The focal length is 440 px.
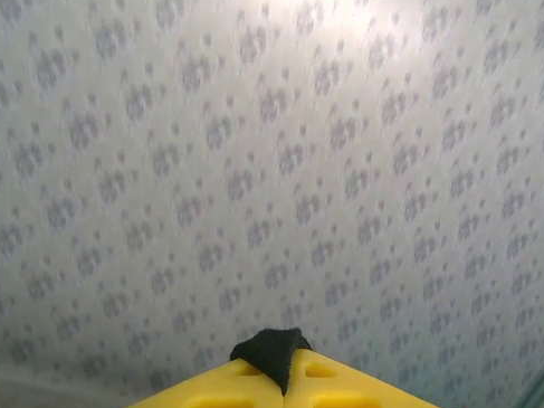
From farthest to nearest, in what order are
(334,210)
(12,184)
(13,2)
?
(334,210)
(12,184)
(13,2)

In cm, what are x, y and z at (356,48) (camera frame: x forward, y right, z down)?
(62.2, 12.1, -22.0)

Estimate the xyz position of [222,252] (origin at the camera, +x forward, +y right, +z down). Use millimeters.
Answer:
(705, -79, 77)

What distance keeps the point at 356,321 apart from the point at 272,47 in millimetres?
497

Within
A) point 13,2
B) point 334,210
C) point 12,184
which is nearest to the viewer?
point 13,2

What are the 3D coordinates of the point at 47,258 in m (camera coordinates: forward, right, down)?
(0.662, -0.340, 0.083)

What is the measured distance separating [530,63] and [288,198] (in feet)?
1.406

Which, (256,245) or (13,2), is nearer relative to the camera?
(13,2)

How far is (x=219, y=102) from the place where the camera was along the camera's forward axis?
0.620 m

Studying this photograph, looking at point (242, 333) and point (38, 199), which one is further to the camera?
point (242, 333)

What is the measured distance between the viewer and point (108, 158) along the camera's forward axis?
623 millimetres

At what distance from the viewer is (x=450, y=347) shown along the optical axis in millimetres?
859

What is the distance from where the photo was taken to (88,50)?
57.0 cm

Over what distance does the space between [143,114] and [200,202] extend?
0.500 ft

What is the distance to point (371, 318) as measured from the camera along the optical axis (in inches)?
31.52

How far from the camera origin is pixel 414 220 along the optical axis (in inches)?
29.16

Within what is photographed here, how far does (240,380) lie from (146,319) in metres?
0.701

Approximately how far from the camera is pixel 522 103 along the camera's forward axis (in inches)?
27.28

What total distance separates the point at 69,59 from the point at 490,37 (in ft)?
1.956

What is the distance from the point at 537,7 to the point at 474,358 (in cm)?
65.3

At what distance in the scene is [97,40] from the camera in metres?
0.567

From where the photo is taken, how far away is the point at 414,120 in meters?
0.675

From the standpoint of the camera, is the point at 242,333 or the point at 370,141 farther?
the point at 242,333
